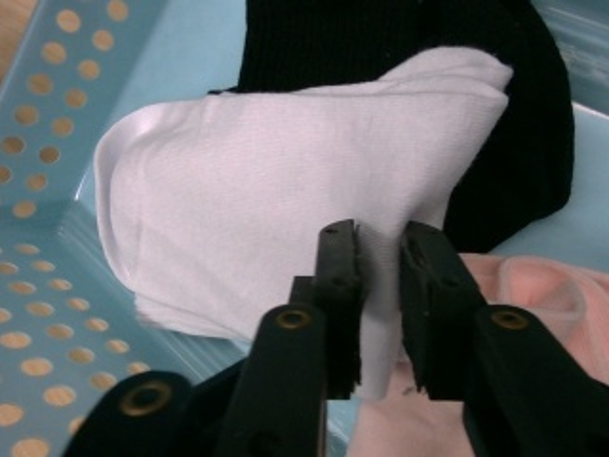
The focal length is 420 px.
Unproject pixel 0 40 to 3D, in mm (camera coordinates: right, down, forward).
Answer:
(-189, -117, 276)

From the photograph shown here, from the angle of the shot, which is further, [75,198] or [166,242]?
[75,198]

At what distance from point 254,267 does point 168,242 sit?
45mm

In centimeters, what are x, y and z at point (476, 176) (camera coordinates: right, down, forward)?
(5.2, -1.6, 12.0)

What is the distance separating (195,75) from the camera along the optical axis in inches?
7.75

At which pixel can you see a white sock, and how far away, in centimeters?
(292, 191), 11.4 centimeters

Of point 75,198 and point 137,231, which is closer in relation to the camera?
point 137,231

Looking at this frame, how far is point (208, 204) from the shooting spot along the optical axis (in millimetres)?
135

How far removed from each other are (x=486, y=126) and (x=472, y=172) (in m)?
0.037

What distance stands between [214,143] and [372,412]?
0.327 feet

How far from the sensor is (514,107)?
11.2 cm

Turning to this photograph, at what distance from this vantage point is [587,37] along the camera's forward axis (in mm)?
122

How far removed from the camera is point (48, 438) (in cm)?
12.9

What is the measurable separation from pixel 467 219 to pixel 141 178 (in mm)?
117

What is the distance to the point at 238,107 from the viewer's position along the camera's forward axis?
0.133m

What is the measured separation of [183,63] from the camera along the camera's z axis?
0.200 meters

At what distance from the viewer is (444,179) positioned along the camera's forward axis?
9.0cm

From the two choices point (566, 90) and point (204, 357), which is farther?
point (204, 357)

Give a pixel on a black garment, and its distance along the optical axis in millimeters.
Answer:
[510, 122], 112 millimeters
